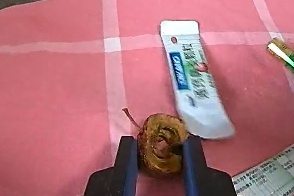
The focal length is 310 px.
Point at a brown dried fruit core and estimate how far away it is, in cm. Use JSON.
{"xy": [161, 150], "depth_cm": 12.2}
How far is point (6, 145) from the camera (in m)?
0.124
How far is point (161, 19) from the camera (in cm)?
19.4
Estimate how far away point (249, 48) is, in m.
0.183
